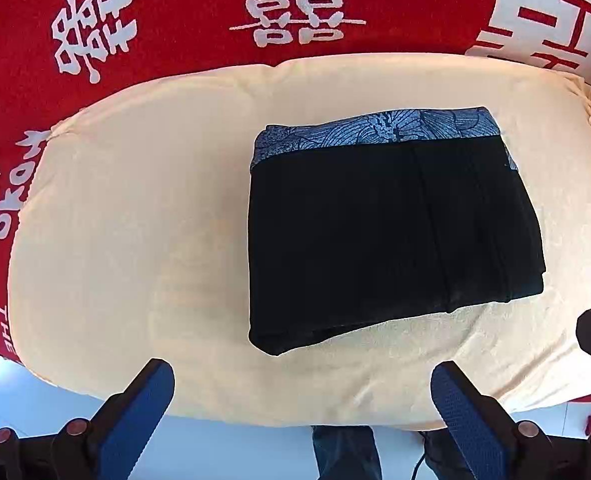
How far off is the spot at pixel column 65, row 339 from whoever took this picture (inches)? 14.1 inches
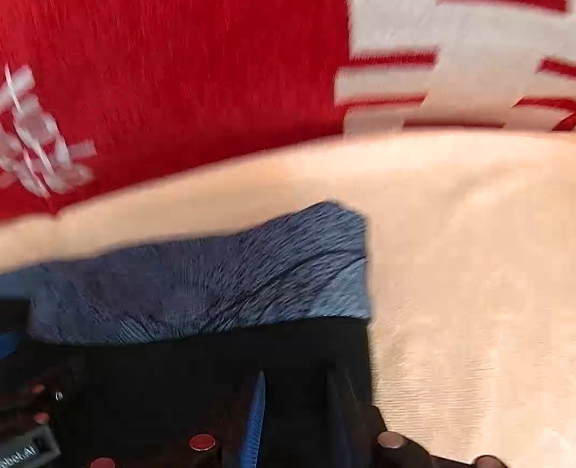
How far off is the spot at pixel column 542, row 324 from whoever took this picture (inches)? 4.9 inches
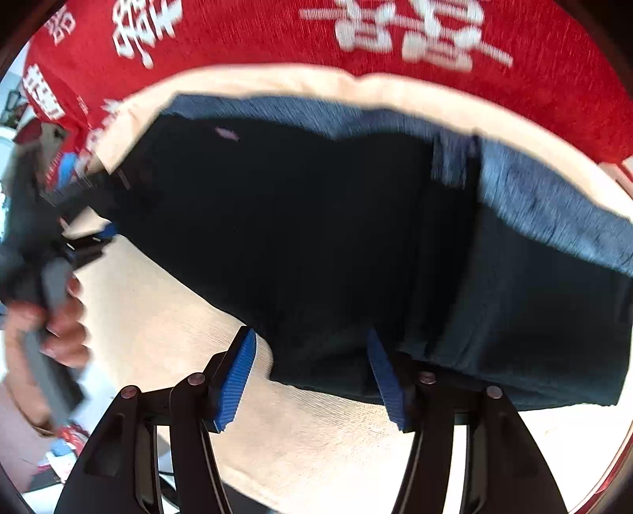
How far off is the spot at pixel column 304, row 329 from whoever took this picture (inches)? 5.6 inches
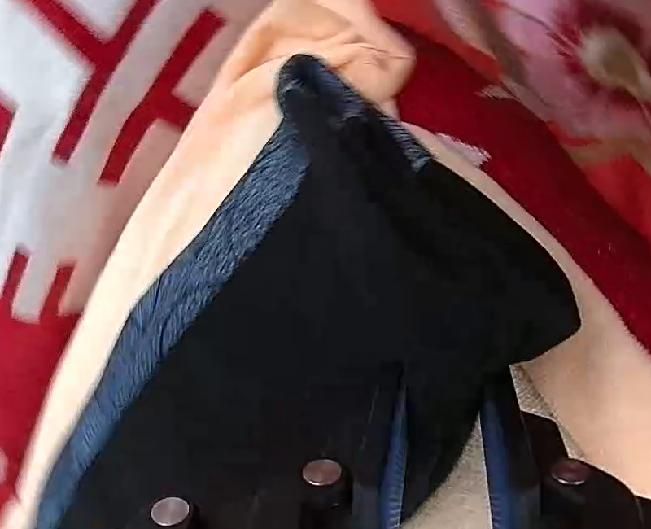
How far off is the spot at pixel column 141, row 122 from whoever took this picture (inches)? 9.5 inches
